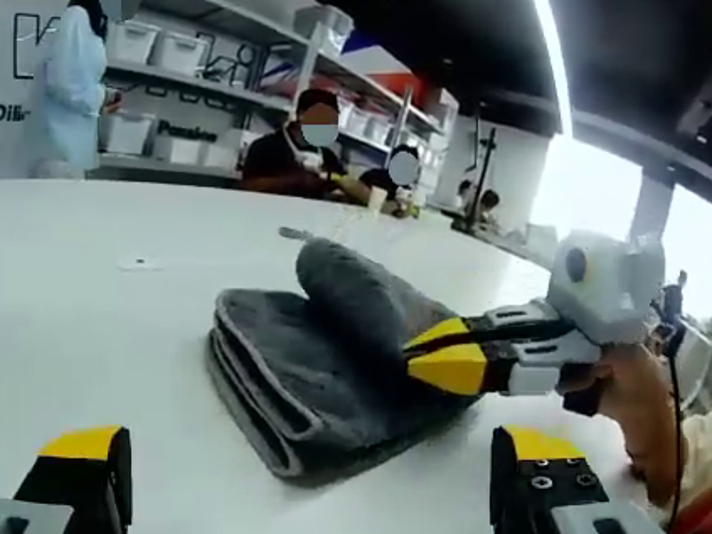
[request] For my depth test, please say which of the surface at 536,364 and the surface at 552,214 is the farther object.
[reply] The surface at 552,214.
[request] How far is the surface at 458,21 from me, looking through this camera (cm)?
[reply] 303.7 cm.
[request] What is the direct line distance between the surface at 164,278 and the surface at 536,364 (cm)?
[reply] 35.5 cm.
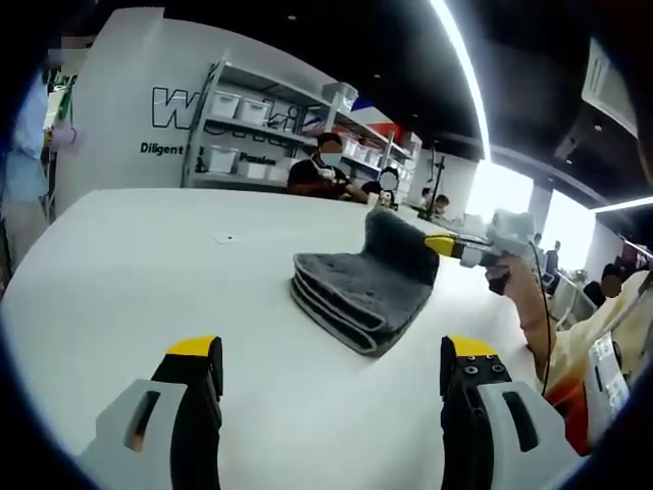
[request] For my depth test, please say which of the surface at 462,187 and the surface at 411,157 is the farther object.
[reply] The surface at 462,187.
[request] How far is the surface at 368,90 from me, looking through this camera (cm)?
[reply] 321.9 cm.
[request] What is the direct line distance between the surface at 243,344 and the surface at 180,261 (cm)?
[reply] 18.7 cm.
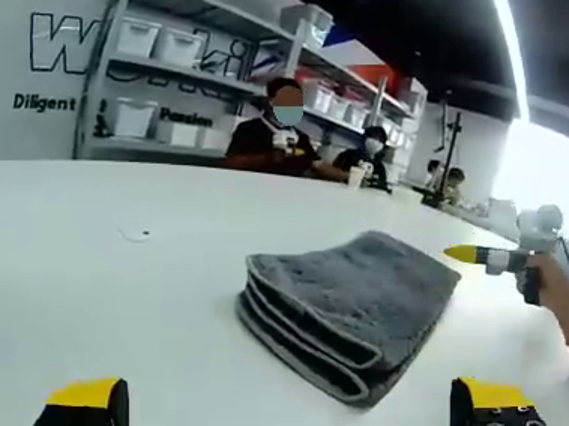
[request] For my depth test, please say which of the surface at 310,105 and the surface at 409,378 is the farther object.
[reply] The surface at 310,105.
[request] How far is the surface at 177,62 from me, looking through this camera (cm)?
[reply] 191.0 cm.
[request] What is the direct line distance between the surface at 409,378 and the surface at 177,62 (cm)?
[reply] 221.0 cm.
